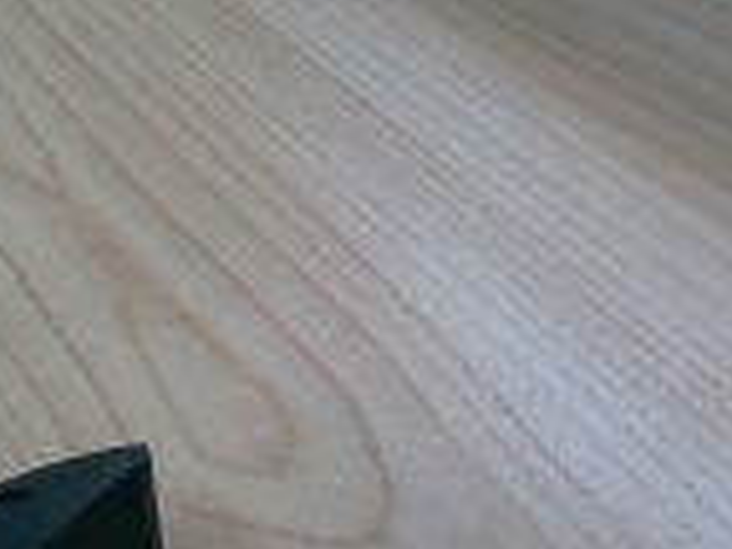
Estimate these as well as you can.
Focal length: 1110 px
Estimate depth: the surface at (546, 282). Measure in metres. 0.164 m.
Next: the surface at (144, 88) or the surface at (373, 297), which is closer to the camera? The surface at (373, 297).
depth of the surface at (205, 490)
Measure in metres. 0.146 m.
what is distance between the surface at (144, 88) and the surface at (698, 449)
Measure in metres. 0.119 m.
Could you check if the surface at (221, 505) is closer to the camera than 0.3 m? Yes.
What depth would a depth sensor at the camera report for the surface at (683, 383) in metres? 0.147 m.
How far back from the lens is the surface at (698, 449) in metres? 0.139 m.
